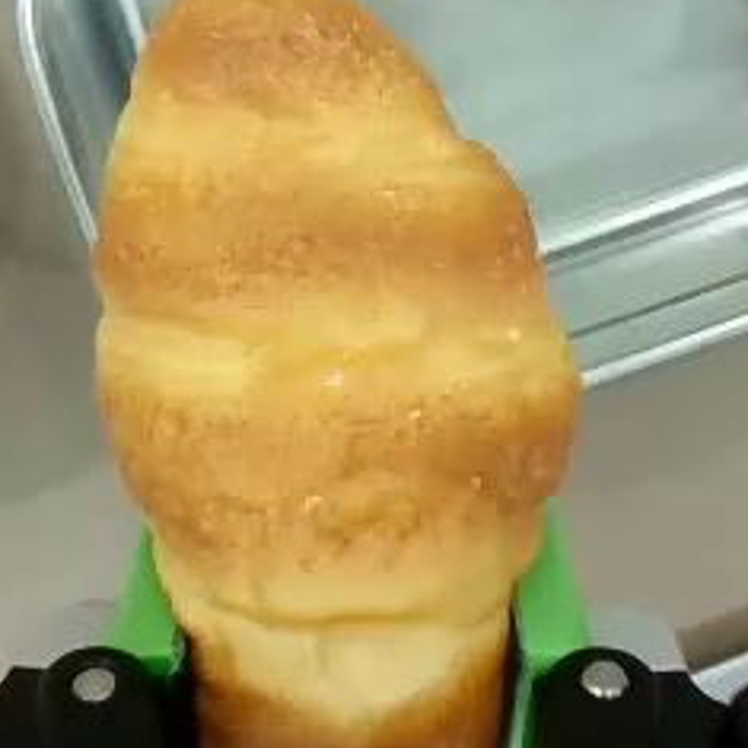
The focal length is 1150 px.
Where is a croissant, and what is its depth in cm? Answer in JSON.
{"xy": [329, 351], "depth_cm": 10.6}
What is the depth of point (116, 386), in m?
0.112
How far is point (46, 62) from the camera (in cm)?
20.1
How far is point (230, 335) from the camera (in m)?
0.107
